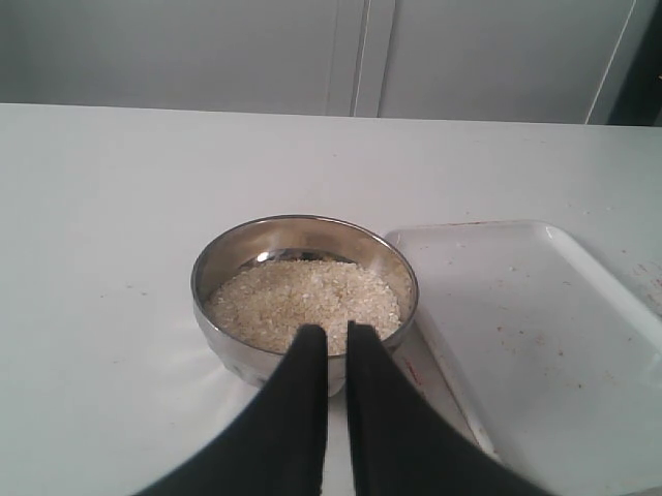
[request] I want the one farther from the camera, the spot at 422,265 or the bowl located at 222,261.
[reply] the spot at 422,265
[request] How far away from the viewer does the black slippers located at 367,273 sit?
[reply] not in this picture
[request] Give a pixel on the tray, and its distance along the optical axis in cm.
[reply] 528,321, 42.3 cm
